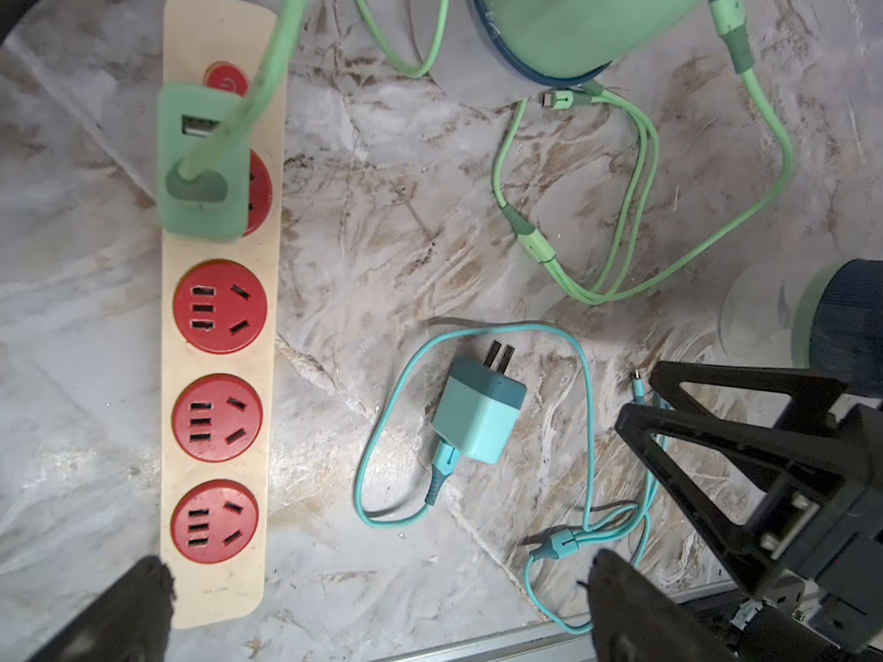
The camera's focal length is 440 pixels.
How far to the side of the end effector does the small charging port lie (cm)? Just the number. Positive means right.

-5.3

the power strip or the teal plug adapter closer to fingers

power strip

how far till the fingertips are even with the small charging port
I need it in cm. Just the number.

7.6

